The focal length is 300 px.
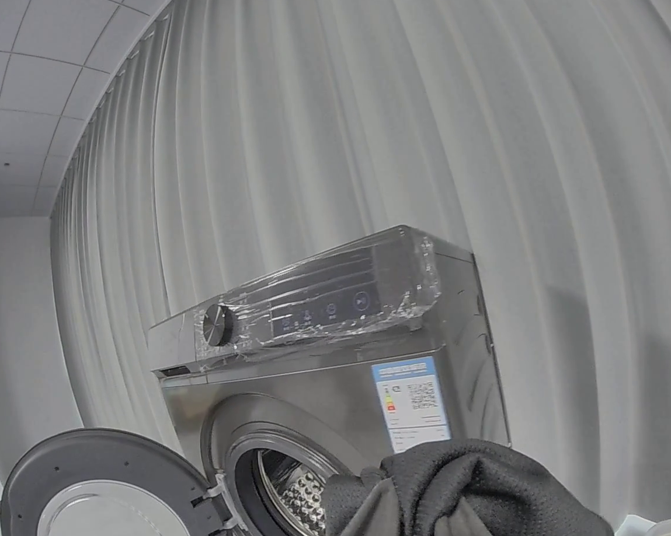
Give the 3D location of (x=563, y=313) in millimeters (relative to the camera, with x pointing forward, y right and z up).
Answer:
(547, 503, -87)

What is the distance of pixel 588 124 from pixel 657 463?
0.861 meters

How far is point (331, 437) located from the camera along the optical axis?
34.3cm

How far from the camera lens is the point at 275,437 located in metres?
0.401

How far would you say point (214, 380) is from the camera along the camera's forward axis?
1.511 feet

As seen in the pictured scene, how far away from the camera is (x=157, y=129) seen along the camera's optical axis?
143.0 centimetres

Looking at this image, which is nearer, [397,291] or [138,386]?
[397,291]

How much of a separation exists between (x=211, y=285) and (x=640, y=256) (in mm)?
1298

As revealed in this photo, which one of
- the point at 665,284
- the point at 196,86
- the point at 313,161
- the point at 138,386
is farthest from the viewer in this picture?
the point at 138,386

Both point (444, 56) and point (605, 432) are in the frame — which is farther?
point (444, 56)

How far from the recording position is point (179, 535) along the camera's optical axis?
16.19 inches

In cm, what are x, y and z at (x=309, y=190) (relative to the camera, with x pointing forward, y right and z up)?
(92.1, -8.1, 23.1)

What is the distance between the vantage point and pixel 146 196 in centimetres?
145.9

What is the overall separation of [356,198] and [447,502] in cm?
91.8

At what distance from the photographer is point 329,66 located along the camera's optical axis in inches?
39.18

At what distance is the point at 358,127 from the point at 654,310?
0.922 meters

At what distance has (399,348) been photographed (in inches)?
11.34

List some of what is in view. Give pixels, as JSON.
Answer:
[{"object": "black garment", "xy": [501, 492]}]
